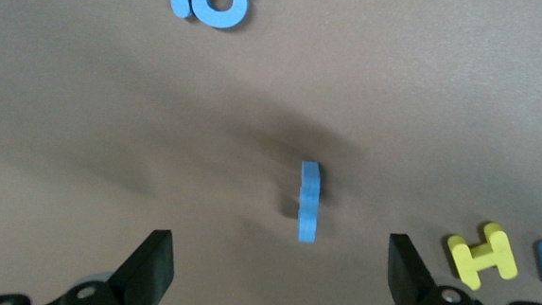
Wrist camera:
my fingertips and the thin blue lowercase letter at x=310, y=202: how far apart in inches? 1 inch
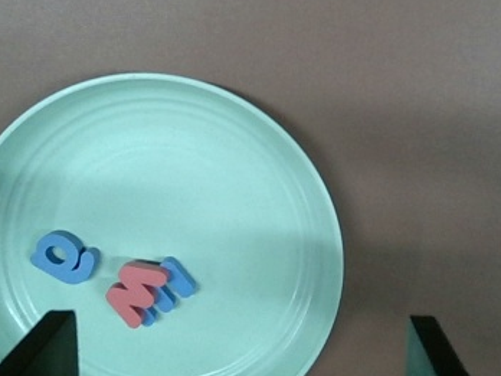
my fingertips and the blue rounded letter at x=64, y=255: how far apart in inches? 7 inches
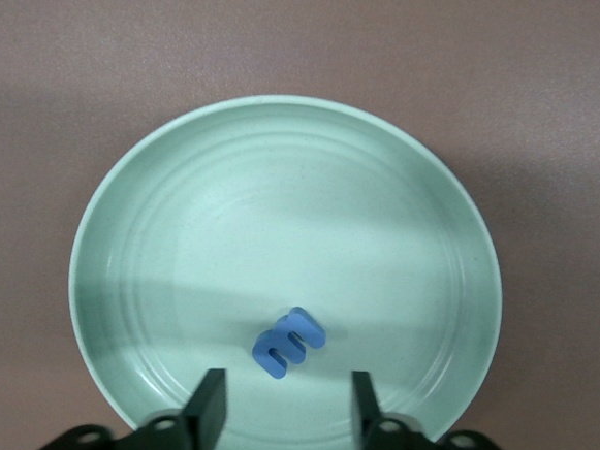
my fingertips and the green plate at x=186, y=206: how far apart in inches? 4 inches
